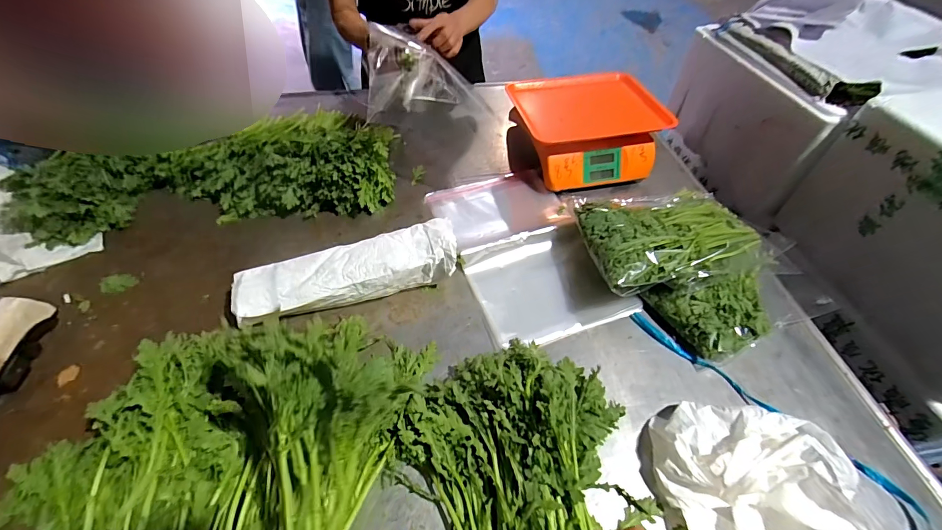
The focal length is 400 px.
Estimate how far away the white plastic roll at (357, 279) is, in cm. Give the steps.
Opposite edges: (230, 306), (457, 245)
Real size ≈ 35.9 cm
Size in the image = √((457 − 230)² + (306 − 245)²) = 235 px
Distance = focal length × real size / size in the image = 400 × 35.9 / 235 = 61.1 cm
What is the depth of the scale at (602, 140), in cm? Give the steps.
Opposite edges: (513, 119), (678, 119)
Real size ≈ 34.7 cm
Size in the image = 678 − 513 = 165 px
Distance = focal length × real size / size in the image = 400 × 34.7 / 165 = 84.1 cm
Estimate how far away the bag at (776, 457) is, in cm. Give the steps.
Opposite edges: (658, 499), (896, 500)
Real size ≈ 25.5 cm
Size in the image = √((896 − 658)² + (500 − 499)²) = 238 px
Distance = focal length × real size / size in the image = 400 × 25.5 / 238 = 42.9 cm
